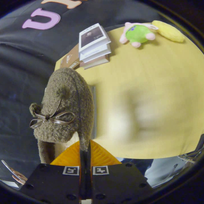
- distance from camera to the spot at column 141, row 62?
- 33.6 centimetres.
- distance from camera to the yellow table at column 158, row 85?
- 29.1 centimetres.
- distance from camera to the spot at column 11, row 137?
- 45.8 centimetres.
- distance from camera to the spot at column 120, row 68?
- 39.1 centimetres.
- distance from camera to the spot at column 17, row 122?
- 55.5 centimetres.
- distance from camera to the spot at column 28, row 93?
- 69.9 centimetres.
